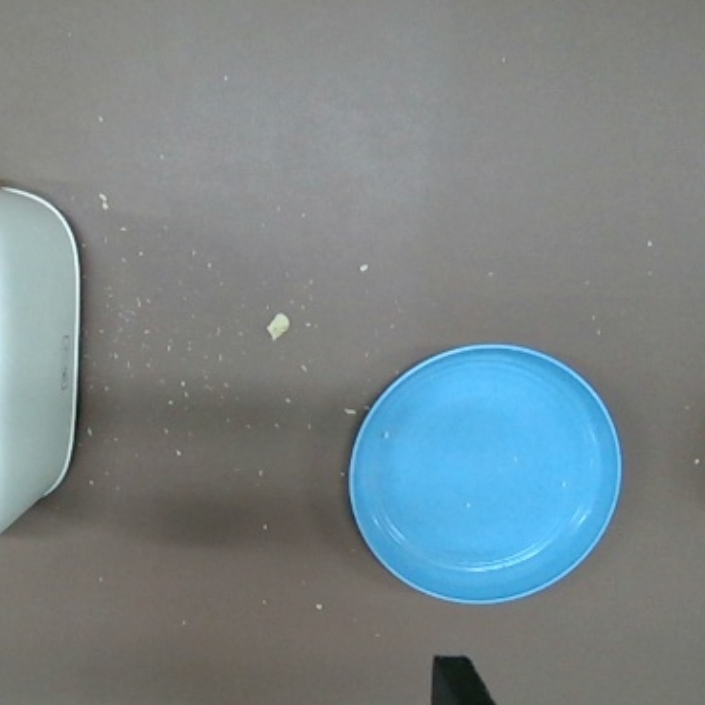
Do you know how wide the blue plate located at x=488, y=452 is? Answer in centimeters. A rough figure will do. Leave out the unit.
20
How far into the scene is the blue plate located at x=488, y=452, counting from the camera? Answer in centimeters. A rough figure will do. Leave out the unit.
55
